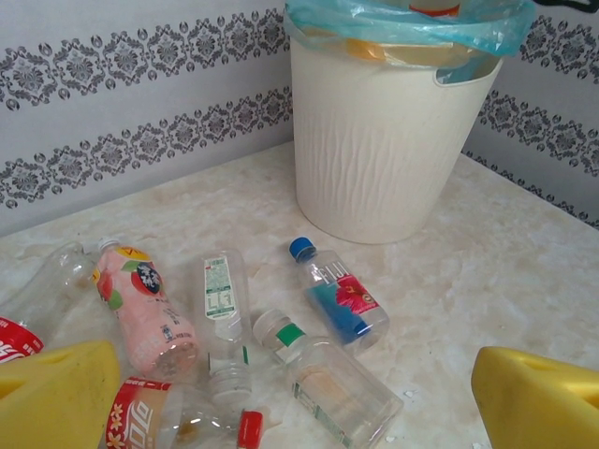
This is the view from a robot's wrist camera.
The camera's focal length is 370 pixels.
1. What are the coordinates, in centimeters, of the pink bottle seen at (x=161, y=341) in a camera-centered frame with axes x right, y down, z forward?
(-12.5, 10.9, 34.8)
